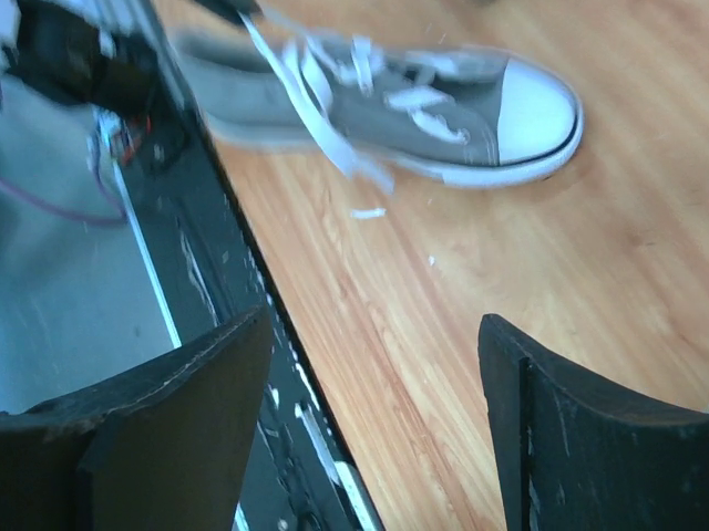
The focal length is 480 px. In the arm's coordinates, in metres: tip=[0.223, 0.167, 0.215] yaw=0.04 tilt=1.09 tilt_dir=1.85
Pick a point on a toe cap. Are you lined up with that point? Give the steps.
Toe cap: at (538, 113)
Spot straight below the gripper: (508, 329)
Offset right in the image ≈ 0.034 m
Offset up in the image ≈ 0.134 m
Image right, in the arm's axes = (cos(yaw), sin(yaw)) = (cos(0.04), sin(0.04)) = (0.999, 0.040)
Image up, in the arm's axes = (-sin(yaw), cos(yaw)) = (-0.040, 0.999)
Move = offset right * image right + offset up * image up = 0.034 * (0.999, 0.040) + 0.134 * (-0.040, 0.999) = (0.029, 0.135) m
New position = tip + move = (0.223, 0.167) + (0.029, 0.135) = (0.252, 0.302) m
Length of the move = sqrt(0.029^2 + 0.135^2) = 0.138 m
Lined up (within 0.02 m)? 0.138 >= 0.02, so no
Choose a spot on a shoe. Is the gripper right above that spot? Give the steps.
Shoe: at (460, 113)
Spot straight below the gripper: (508, 329)
Offset right in the image ≈ -0.009 m
Offset up in the image ≈ 0.131 m
Image right, in the arm's axes = (cos(yaw), sin(yaw)) = (cos(0.04), sin(0.04)) = (0.999, 0.040)
Image up, in the arm's axes = (-sin(yaw), cos(yaw)) = (-0.040, 0.999)
Move = offset right * image right + offset up * image up = -0.009 * (0.999, 0.040) + 0.131 * (-0.040, 0.999) = (-0.014, 0.131) m
New position = tip + move = (0.223, 0.167) + (-0.014, 0.131) = (0.209, 0.298) m
Length of the move = sqrt((-0.014)^2 + 0.131^2) = 0.132 m
Lined up (within 0.02 m)? 0.132 >= 0.02, so no
